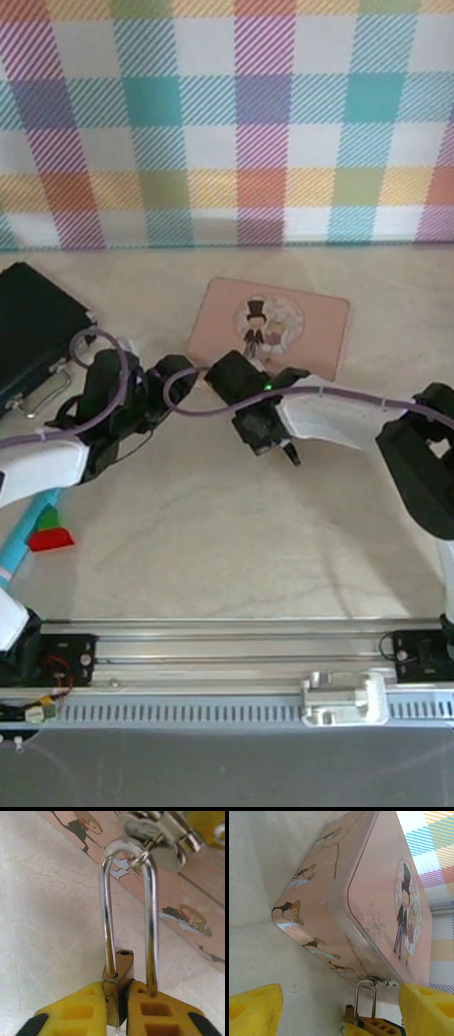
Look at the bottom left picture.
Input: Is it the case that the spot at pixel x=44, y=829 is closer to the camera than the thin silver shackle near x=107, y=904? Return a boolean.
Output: false
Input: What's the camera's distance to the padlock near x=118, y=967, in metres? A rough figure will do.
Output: 0.09m or so.
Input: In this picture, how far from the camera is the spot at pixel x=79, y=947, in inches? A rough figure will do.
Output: That's 4in.
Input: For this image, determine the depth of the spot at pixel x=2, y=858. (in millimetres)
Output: About 90mm.
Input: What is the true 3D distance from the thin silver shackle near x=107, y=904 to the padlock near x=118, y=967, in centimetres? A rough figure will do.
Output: Somewhere around 3cm.
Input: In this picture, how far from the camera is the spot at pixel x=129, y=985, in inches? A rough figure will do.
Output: Depth: 3in.
